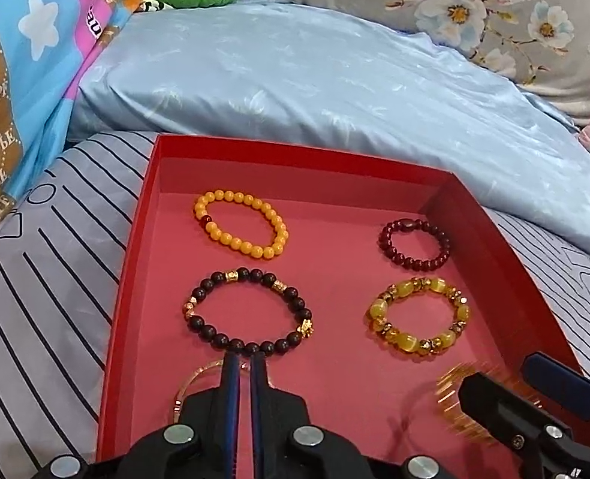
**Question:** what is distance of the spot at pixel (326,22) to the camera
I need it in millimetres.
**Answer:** 820 mm

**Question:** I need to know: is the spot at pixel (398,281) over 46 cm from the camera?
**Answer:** nope

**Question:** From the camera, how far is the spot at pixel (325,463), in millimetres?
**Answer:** 66 mm

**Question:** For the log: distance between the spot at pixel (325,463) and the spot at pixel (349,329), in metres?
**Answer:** 0.144 m

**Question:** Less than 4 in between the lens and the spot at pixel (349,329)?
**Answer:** nope

